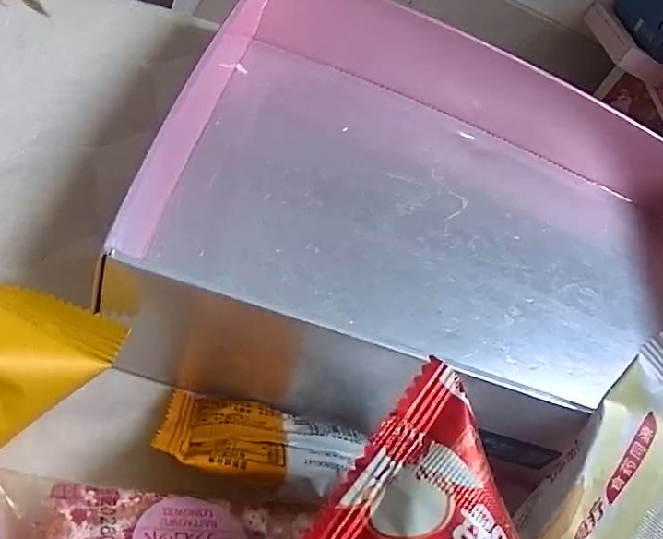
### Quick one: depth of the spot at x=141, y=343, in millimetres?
179

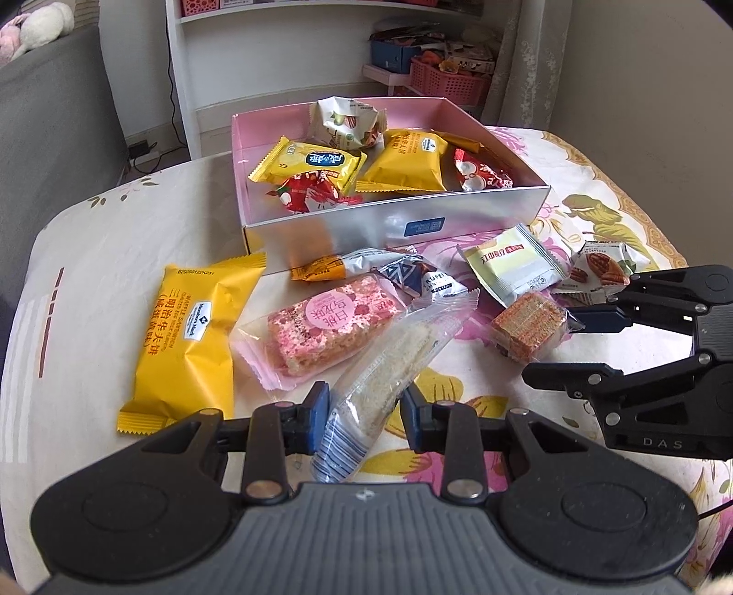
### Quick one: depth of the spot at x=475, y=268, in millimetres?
228

